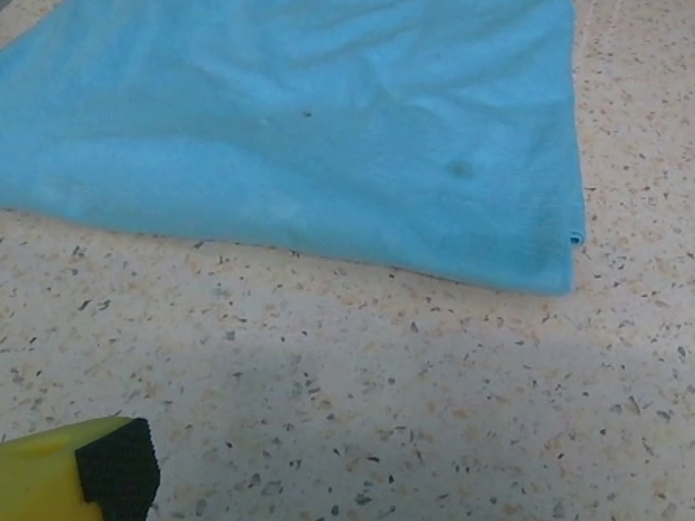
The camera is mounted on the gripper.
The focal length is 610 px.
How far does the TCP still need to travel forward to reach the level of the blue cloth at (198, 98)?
18.0 cm.
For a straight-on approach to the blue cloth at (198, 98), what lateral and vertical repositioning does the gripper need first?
10.5 cm left, 0.8 cm up.
